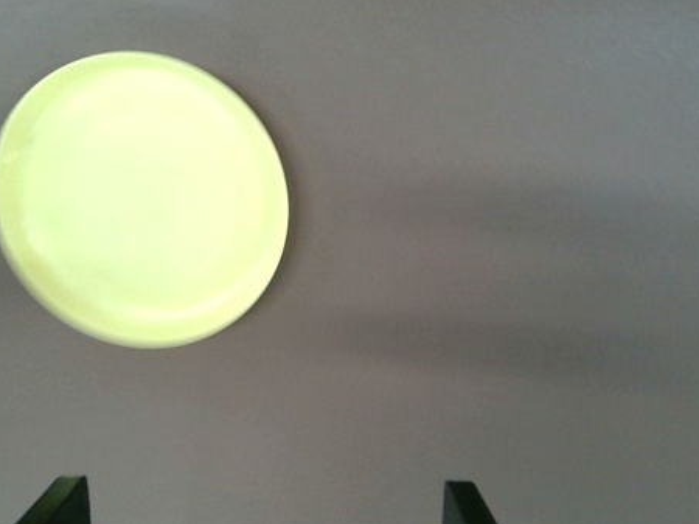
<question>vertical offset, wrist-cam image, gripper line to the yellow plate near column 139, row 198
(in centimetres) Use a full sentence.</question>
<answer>According to the wrist camera, the yellow plate sits relative to the claw's center line at 8.2 cm up.</answer>
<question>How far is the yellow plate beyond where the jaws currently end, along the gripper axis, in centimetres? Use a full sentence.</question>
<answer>Measured along the approach axis, the fingertips are short of the yellow plate by 23.5 cm.</answer>
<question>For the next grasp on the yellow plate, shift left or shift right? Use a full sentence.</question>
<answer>From the hand's current position, the yellow plate is to the left.</answer>
